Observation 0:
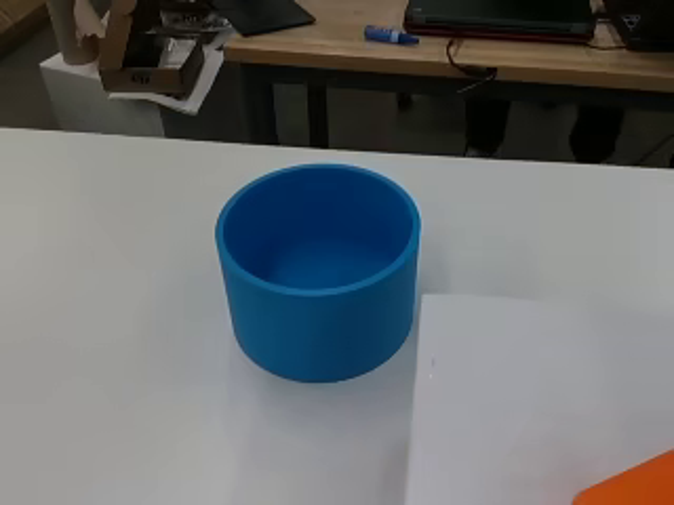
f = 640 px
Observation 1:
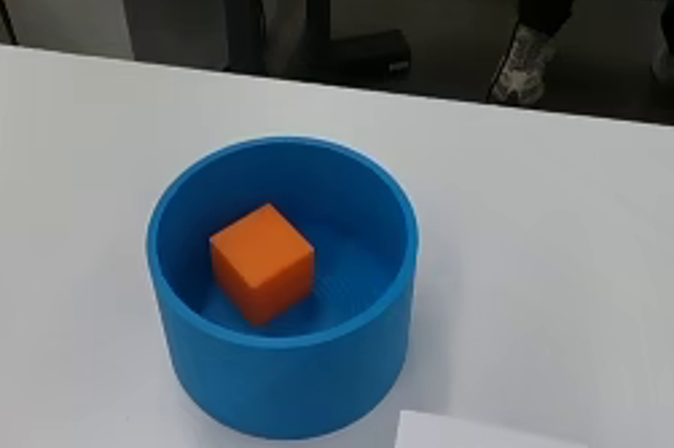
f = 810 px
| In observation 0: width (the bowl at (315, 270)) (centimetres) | 15.0 |
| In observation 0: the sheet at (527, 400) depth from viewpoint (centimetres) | 30.1 |
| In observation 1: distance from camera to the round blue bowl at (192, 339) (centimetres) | 46.4 |
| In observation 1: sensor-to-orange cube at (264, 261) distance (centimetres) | 54.1 |
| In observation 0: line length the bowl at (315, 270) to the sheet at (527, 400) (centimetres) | 33.0 |
